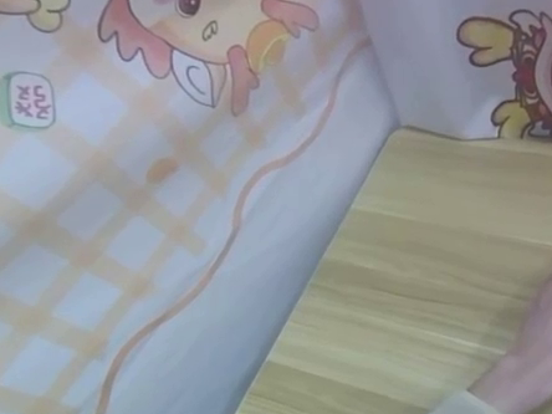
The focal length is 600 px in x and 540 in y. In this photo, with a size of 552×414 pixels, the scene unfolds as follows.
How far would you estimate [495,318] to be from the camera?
22.08 inches

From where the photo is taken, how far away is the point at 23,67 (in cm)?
44.4

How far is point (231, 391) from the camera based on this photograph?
73.0cm

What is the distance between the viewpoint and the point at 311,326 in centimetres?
63.7

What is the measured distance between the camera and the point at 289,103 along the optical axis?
0.637 meters

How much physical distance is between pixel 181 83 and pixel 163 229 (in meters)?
0.143

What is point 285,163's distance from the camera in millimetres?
670

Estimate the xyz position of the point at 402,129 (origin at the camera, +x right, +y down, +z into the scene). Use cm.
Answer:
(17.0, -11.6, 79.8)

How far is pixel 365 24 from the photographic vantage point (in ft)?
2.225

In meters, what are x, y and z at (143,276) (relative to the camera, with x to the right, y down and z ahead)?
(-0.113, 0.070, 0.571)

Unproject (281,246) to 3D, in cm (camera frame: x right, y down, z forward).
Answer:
(0.9, 5.1, 71.2)

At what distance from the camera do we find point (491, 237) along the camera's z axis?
0.615m

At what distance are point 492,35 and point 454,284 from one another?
303 millimetres

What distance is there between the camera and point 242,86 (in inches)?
22.68
